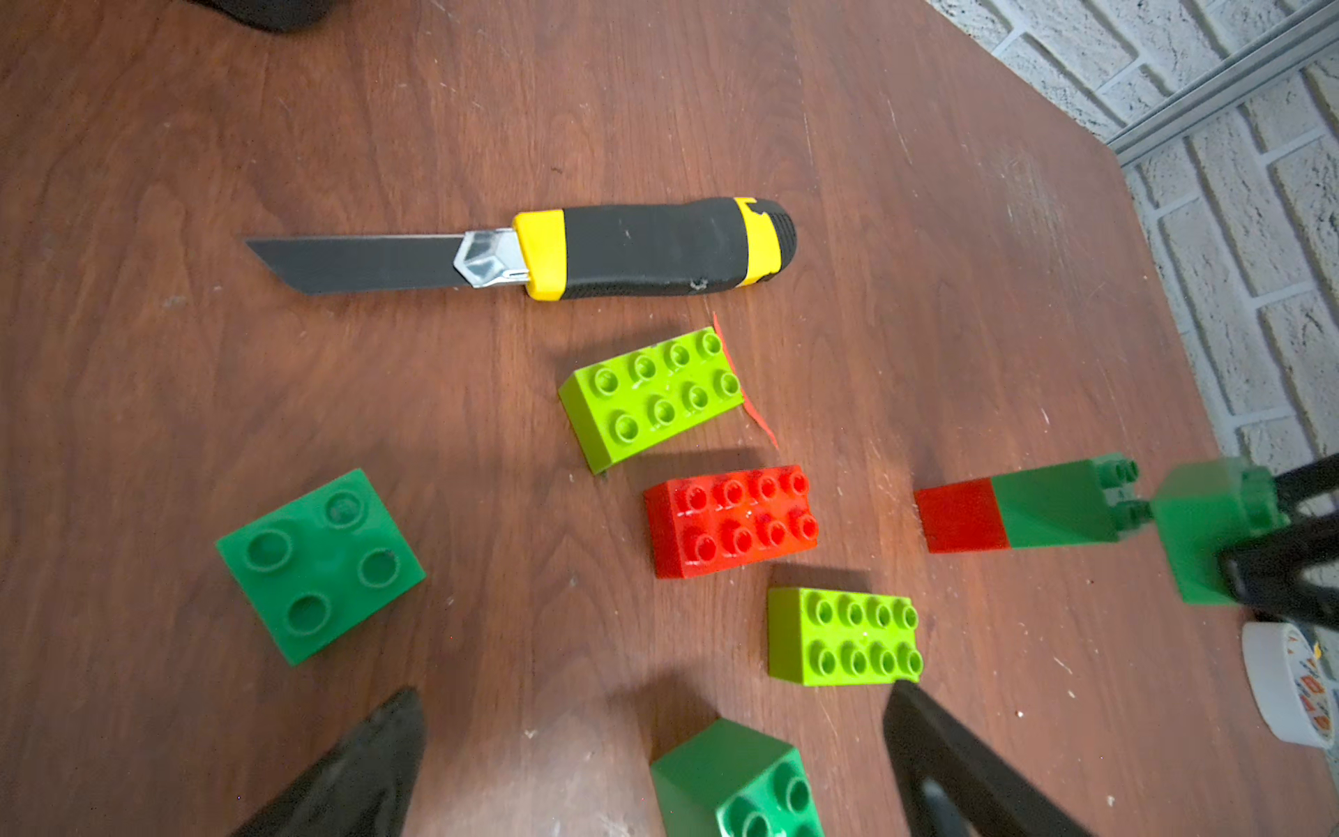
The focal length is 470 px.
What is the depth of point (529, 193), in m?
0.183
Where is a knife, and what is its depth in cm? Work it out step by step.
Location: (708, 245)
Edge pixels: (278, 275), (797, 240)
Apparent span = √((797 - 278)² + (275 - 240)²) = 520 px
Physical span ≈ 20.2 cm
Depth = focal length × physical span / apparent span = 470 × 20.2 / 520 = 18.3 cm
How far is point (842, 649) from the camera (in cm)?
17.8
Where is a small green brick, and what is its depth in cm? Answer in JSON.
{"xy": [634, 399], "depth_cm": 16.1}
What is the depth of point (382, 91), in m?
0.165
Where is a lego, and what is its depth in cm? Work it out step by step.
Location: (323, 562)
Edge pixels: (286, 505), (360, 622)
Apparent span = √((360 - 286)² + (622 - 505)²) = 138 px
Physical span ≈ 3.1 cm
Depth = focal length × physical span / apparent span = 470 × 3.1 / 138 = 10.6 cm
